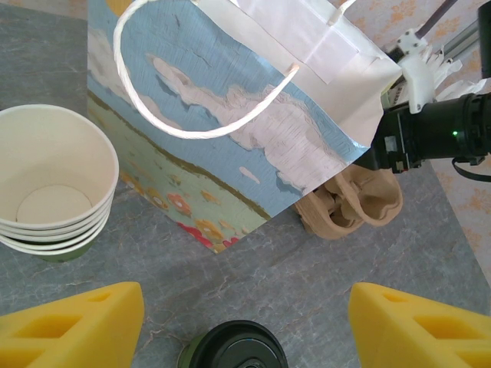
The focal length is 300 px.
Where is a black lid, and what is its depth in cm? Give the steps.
Position in the image: (238, 344)
Endpoints: (199, 344), (278, 344)
Size in the image = 278 − 199 = 79 px
True size ≈ 7.0 cm
Distance from the camera = focal length × true size ÷ size in the image = 300 × 7.0 ÷ 79 = 26.6 cm
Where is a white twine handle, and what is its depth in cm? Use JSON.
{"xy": [217, 133], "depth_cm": 14.3}
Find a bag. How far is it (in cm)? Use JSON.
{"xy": [203, 59], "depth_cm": 18.7}
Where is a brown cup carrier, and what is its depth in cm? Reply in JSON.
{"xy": [333, 212], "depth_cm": 43.6}
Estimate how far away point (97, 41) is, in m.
0.226
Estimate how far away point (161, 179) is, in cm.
31.9
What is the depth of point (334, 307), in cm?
43.5
